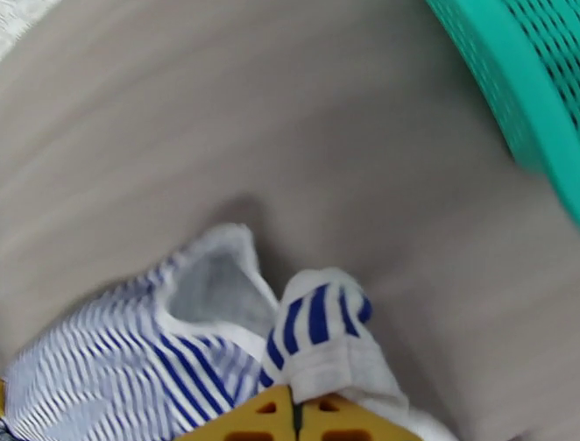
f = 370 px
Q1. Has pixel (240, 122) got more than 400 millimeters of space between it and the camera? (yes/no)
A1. no

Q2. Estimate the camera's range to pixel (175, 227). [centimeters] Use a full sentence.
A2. Pixel (175, 227) has a depth from the camera of 21.3 centimeters.

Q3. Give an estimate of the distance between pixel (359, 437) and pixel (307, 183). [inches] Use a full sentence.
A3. The straight-line distance between pixel (359, 437) and pixel (307, 183) is 5.6 inches.

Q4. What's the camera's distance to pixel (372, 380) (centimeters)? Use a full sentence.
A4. The camera is separated from pixel (372, 380) by 8.1 centimeters.

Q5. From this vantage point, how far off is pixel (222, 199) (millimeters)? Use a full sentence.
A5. Seen from the camera, pixel (222, 199) lies at a depth of 206 millimeters.

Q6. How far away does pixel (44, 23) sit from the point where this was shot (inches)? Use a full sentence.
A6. The z-distance from the camera to pixel (44, 23) is 11.1 inches.

